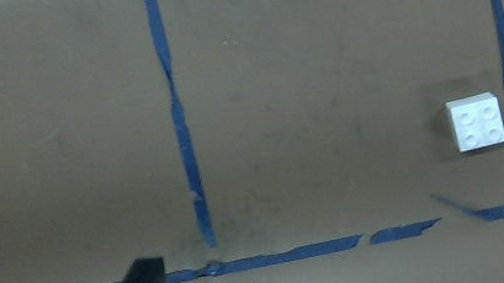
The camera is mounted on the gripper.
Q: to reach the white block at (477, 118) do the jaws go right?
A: Yep.
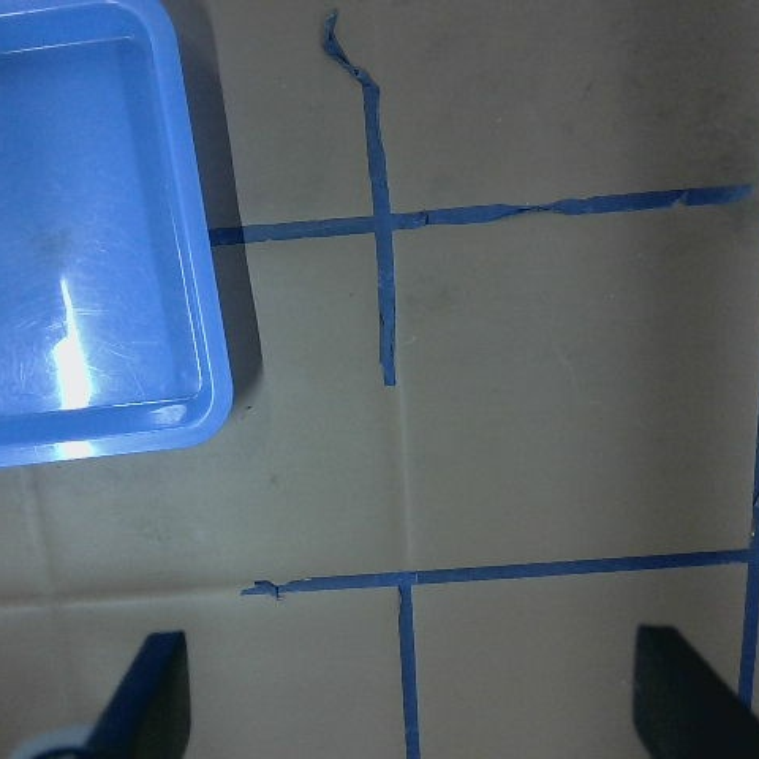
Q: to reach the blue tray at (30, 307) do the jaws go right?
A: Nope.
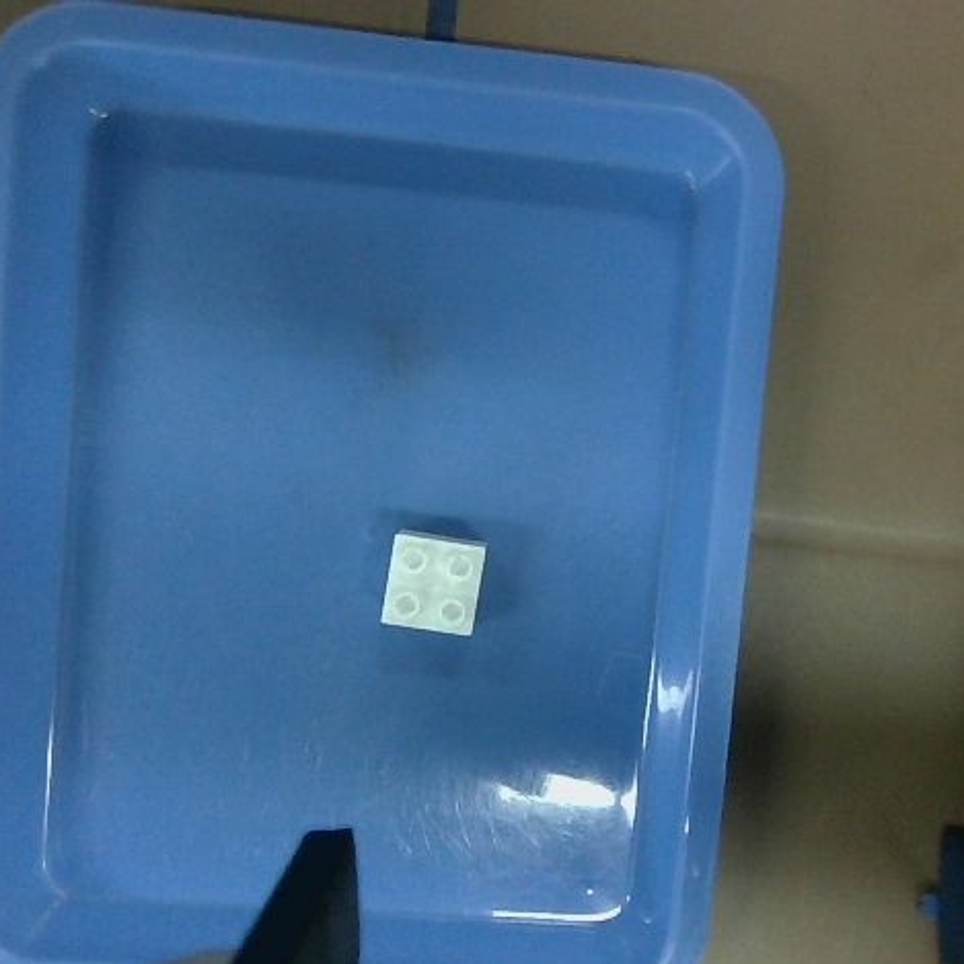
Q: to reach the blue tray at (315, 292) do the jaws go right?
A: Nope.
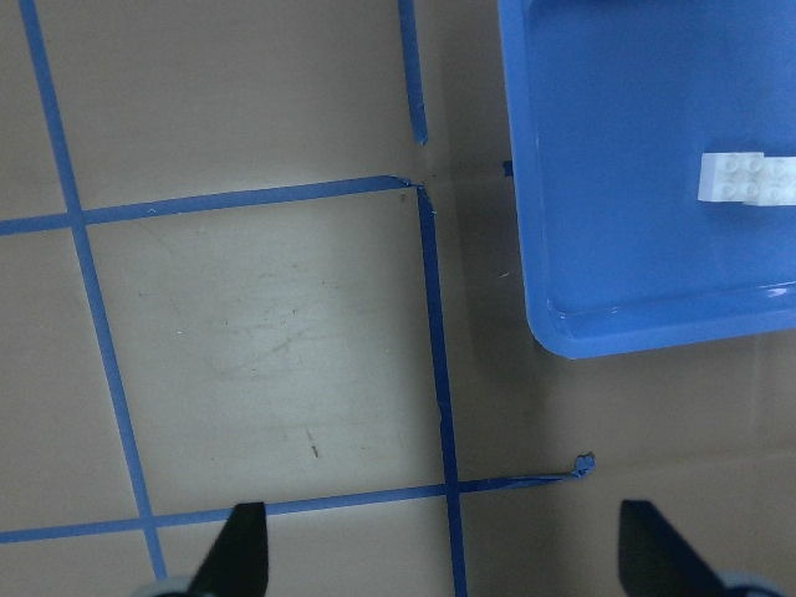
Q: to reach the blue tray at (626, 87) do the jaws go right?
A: Yep.
